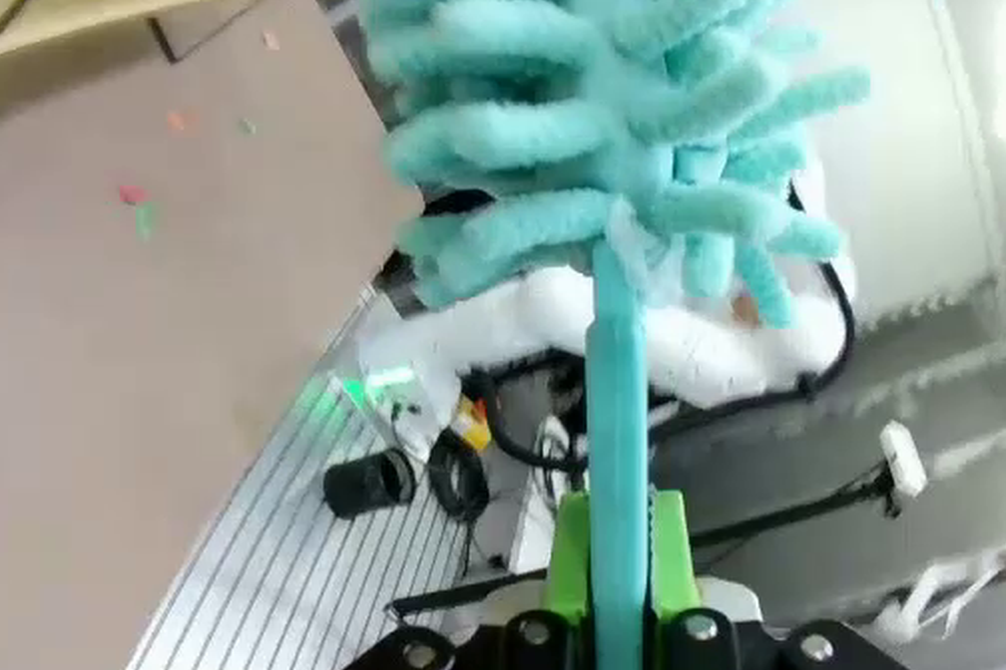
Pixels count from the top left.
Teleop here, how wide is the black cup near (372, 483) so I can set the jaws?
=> Looks like 6.6cm.
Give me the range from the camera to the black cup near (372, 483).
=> It's about 92.3cm away.
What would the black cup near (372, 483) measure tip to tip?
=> Around 12.4cm long.
